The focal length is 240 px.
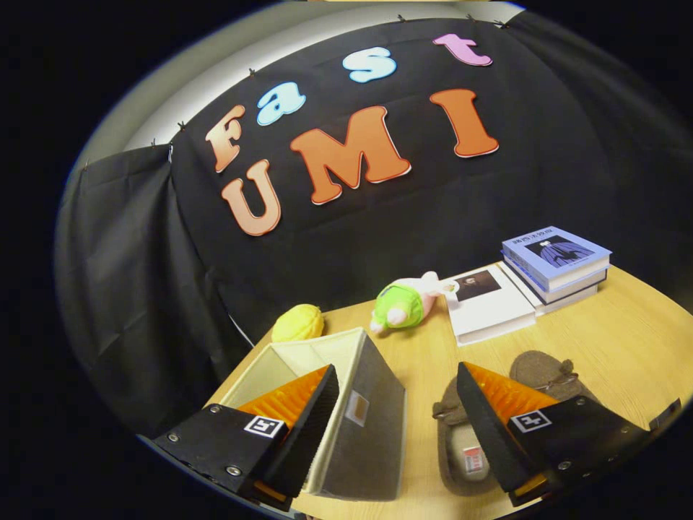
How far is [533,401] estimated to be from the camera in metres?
0.062

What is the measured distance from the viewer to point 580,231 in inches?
21.02

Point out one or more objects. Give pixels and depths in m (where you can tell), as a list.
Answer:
- yellow plush toy (297,323): 0.637 m
- white book (486,307): 0.397 m
- wooden counter (642,347)
- green-and-pink plush toy (404,303): 0.466 m
- storage box (361,404): 0.195 m

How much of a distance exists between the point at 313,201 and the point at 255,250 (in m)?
0.358

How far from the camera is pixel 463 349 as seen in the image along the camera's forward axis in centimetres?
36.6

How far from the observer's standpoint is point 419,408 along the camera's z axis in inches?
10.94

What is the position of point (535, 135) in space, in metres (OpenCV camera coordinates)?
(0.601, -0.512, 0.497)

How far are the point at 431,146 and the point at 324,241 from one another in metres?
0.523

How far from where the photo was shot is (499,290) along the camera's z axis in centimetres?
42.9

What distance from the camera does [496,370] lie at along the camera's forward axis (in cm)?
27.6

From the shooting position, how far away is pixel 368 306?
2.413 feet

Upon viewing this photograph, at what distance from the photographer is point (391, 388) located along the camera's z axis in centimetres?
28.0

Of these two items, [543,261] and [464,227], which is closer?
[543,261]

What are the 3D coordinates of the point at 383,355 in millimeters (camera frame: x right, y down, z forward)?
(71, 231, 456)

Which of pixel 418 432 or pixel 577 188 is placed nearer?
pixel 418 432

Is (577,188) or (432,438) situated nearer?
(432,438)

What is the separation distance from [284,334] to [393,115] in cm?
84.2

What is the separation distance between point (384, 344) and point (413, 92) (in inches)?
35.10
